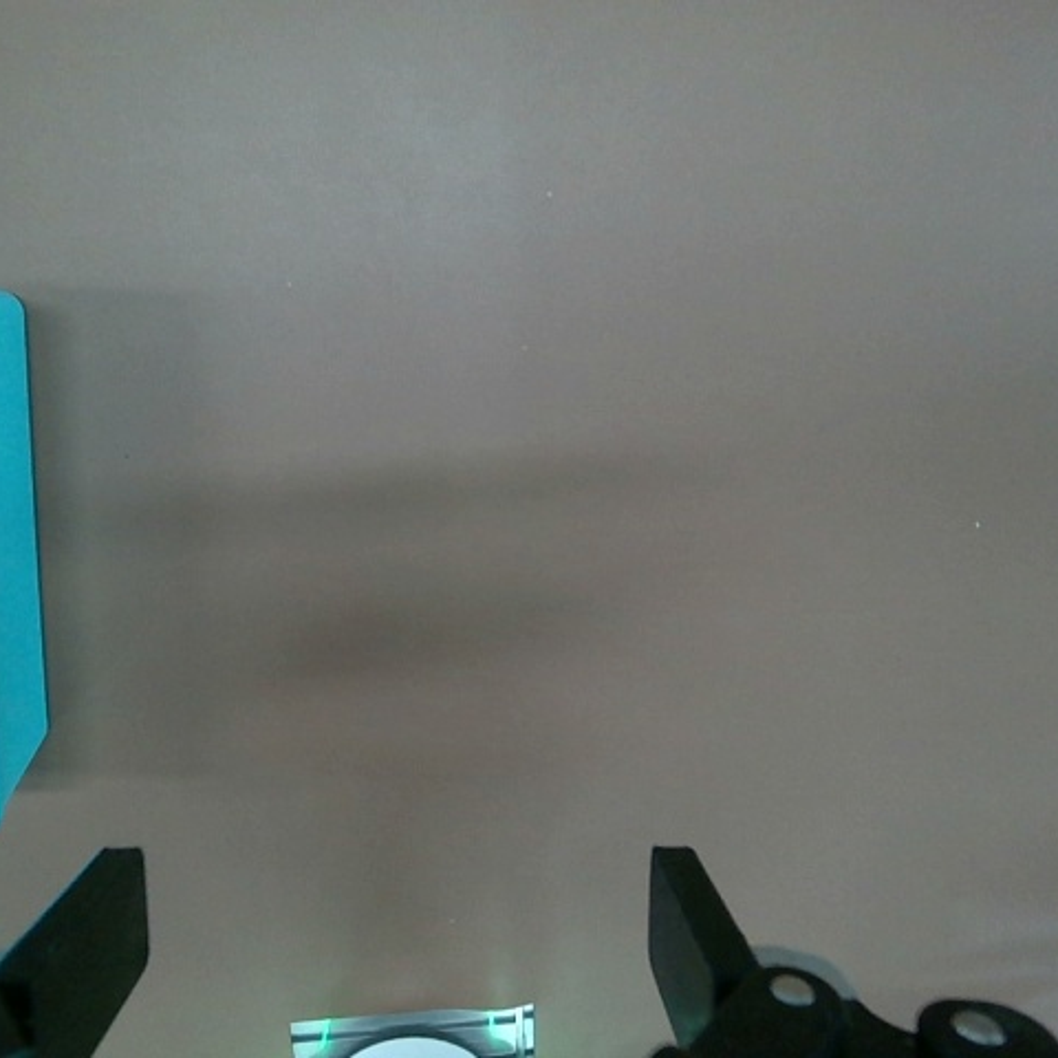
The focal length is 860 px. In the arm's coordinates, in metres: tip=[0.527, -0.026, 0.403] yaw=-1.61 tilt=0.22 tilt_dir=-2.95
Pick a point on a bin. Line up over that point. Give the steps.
Bin: pixel (9, 554)
Spot straight below the gripper: (404, 447)
Gap right in the image: about -0.231 m
Gap up in the image: about -0.045 m
Image right, in the arm's axes = (cos(yaw), sin(yaw)) = (cos(-1.61), sin(-1.61)) = (-0.039, -0.999)
Image up, in the arm's axes = (-sin(yaw), cos(yaw)) = (0.999, -0.039)
Move = gap right * image right + gap up * image up = -0.231 * (-0.039, -0.999) + (-0.045) * (0.999, -0.039) = (-0.036, 0.233) m
Goal = tip + move = (0.527, -0.026) + (-0.036, 0.233) = (0.491, 0.207) m
Length of the move = sqrt((-0.036)^2 + 0.233^2) = 0.236 m
Lined up before the move (within 0.02 m)? 0.236 >= 0.02, so no
